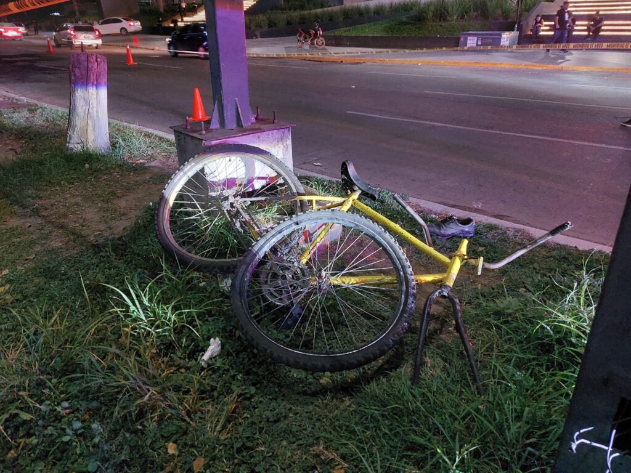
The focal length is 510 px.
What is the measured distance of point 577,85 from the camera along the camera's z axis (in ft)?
45.4

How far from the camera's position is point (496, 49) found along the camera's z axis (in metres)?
23.0

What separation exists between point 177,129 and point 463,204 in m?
3.05

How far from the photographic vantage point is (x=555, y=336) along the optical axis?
2832 millimetres

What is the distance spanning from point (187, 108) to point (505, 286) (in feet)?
30.7

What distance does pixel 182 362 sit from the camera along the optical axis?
2.84 meters

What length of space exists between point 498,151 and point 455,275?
5.28 meters

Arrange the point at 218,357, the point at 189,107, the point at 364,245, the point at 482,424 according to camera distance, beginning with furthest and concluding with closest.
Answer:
the point at 189,107
the point at 364,245
the point at 218,357
the point at 482,424

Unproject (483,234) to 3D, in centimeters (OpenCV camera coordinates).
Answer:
(146, -1, 445)

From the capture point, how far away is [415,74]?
16.9 meters

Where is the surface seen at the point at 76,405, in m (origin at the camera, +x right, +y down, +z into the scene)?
(-1.21, 0.86, 2.59)

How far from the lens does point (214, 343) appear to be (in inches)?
117

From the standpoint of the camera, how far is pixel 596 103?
36.2 feet

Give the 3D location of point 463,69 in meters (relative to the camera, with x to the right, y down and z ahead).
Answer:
(5.24, -5.89, 18.12)

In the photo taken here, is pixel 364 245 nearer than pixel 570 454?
No

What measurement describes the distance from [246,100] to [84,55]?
3576 millimetres

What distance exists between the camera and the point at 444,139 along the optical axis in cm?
833

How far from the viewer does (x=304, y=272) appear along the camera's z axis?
295 centimetres

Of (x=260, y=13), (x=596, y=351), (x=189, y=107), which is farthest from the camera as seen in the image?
(x=260, y=13)

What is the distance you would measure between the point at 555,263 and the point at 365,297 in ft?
5.19

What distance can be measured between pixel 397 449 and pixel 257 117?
11.6 ft

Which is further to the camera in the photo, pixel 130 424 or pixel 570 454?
pixel 130 424

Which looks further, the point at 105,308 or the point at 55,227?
the point at 55,227
